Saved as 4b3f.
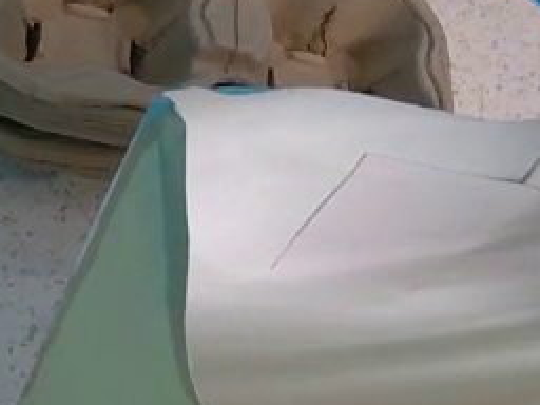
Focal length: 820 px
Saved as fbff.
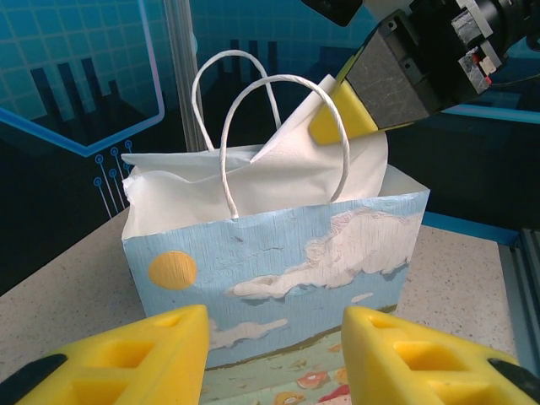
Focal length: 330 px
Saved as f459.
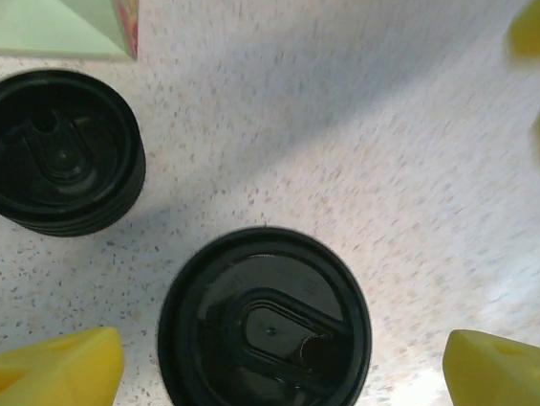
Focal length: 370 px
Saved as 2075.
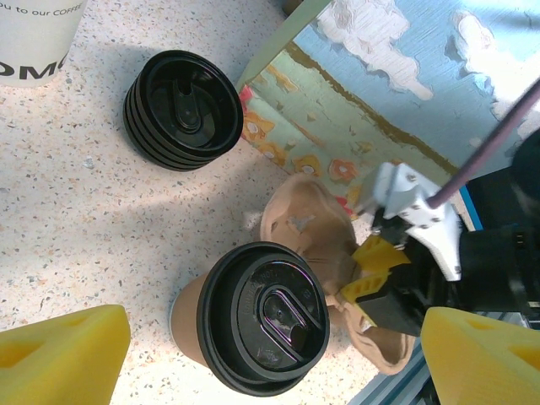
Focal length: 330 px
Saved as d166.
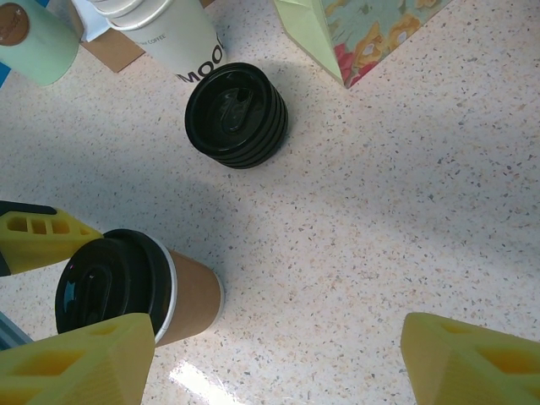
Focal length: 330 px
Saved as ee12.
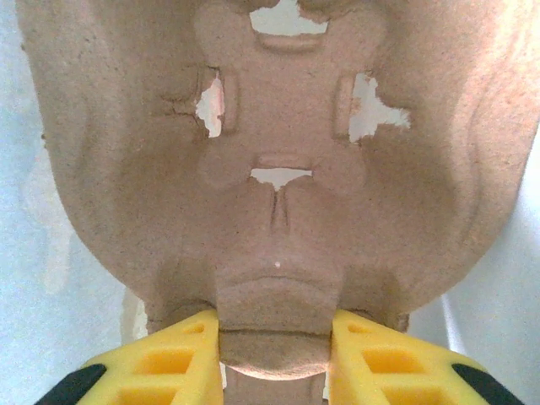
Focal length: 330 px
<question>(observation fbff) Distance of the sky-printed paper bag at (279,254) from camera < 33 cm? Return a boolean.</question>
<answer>True</answer>
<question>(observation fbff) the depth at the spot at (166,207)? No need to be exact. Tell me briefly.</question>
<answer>Estimated at 26 cm.</answer>
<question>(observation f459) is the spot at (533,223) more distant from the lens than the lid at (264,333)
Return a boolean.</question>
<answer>True</answer>
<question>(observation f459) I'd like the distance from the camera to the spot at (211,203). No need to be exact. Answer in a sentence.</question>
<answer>The camera is 26 cm from the spot at (211,203).</answer>
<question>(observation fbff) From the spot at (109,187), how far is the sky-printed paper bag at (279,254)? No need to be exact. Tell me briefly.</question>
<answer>Looks like 53 cm.</answer>
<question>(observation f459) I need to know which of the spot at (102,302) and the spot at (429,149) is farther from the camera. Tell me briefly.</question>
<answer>Probably the spot at (429,149).</answer>
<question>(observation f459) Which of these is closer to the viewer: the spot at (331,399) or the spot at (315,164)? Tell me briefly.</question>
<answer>Should be the spot at (331,399).</answer>
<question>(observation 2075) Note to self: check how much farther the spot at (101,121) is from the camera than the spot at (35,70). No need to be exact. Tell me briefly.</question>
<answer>4 cm behind.</answer>
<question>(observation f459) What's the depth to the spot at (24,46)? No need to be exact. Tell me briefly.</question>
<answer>Maybe 27 cm.</answer>
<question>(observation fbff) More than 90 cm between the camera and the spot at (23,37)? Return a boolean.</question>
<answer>False</answer>
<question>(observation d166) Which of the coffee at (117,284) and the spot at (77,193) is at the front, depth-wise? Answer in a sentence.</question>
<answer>That's the coffee at (117,284).</answer>
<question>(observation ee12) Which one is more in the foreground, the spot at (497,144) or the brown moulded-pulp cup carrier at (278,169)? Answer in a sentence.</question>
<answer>The spot at (497,144) is closer.</answer>
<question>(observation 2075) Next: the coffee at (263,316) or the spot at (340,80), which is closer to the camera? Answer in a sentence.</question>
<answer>The coffee at (263,316) is closer to the camera.</answer>
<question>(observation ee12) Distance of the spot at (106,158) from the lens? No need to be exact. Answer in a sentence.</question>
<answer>Its depth is about 7 cm.</answer>
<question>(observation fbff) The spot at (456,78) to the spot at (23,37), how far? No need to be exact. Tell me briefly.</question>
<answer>55 cm or so.</answer>
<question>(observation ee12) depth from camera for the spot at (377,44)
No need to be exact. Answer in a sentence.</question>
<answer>It's 9 cm away.</answer>
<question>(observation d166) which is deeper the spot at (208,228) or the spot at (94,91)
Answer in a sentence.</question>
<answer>The spot at (94,91) is the farther one.</answer>
